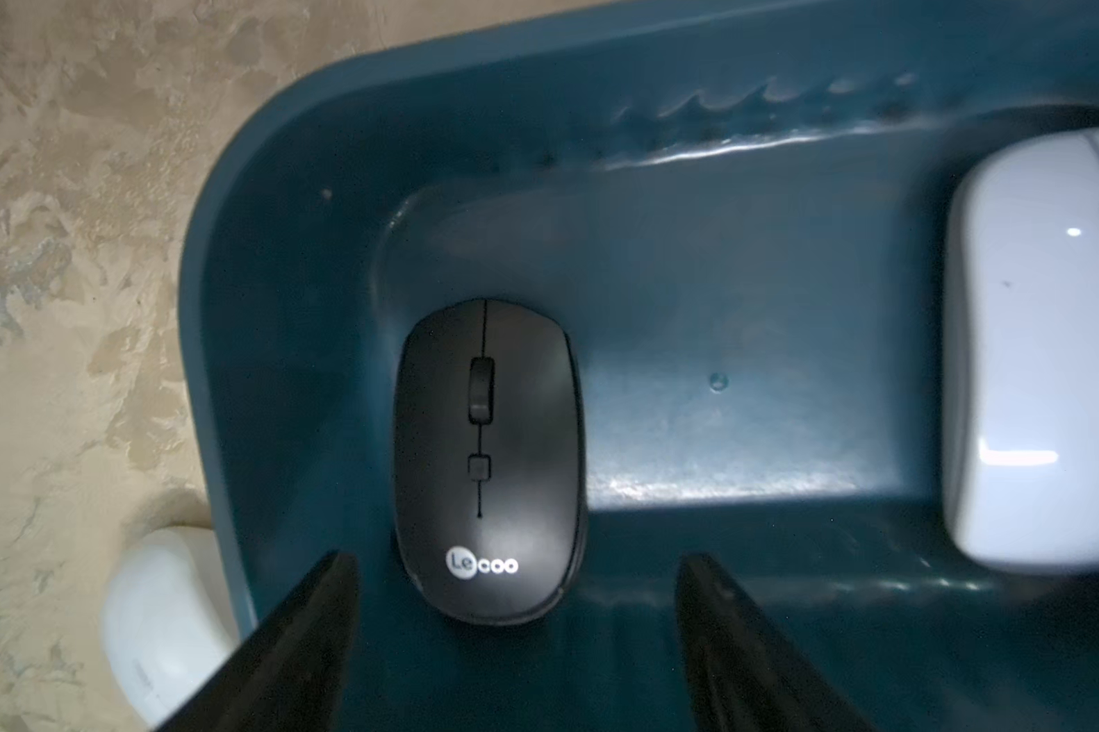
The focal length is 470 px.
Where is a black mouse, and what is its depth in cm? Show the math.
Pixel: (490, 445)
Edge pixels: (393, 466), (583, 457)
Apparent size = √((583 - 393)² + (466 - 457)²) = 190 px
Physical size ≈ 5.2 cm
Depth = focal length × physical size / apparent size = 470 × 5.2 / 190 = 12.9 cm
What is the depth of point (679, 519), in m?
0.148
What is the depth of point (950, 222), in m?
0.119
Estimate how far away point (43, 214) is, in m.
0.161
